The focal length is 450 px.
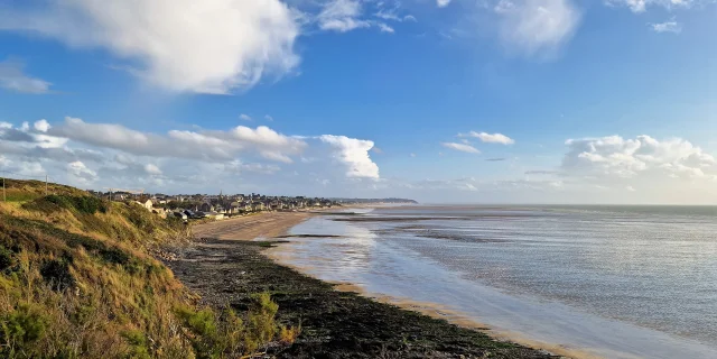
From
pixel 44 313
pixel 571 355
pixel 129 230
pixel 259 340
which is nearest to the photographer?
pixel 44 313

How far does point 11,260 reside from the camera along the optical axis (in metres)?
12.9

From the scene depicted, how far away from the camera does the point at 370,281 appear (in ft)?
88.6

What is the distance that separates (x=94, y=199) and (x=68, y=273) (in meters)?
30.5

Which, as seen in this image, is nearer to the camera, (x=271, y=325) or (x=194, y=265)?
(x=271, y=325)

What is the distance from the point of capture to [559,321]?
18.1 m

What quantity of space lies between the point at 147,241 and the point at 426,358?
33426 mm

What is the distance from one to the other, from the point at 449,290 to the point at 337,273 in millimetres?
8182

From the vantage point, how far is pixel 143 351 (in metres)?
7.30

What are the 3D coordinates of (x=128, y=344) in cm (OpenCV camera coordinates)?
(-408, 293, 805)

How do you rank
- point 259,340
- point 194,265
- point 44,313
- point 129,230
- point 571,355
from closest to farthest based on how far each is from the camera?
point 44,313
point 259,340
point 571,355
point 194,265
point 129,230

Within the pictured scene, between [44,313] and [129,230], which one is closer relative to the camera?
[44,313]

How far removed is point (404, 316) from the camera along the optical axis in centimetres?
1780

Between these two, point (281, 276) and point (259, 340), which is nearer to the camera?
point (259, 340)

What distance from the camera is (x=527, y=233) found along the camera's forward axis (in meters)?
67.8

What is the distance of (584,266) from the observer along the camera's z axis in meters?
34.2

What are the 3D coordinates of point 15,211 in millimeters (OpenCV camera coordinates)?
(-18886, 1756, 24984)

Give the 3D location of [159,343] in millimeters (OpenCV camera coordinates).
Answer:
(-3902, 3221, 8914)

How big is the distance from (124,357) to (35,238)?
38.1 feet

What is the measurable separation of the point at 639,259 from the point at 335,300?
30.1m

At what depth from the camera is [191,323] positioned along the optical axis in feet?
32.0

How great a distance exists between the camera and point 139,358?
7090 millimetres

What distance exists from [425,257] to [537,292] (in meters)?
15.1
